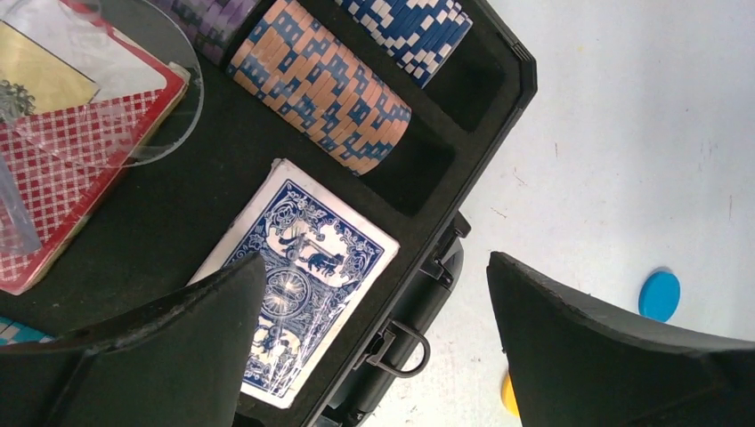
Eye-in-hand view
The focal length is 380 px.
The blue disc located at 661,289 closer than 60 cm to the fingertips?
Yes
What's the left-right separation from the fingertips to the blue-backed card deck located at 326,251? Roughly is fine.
Left: 2 cm
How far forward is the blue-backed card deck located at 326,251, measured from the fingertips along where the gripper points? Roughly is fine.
1 cm
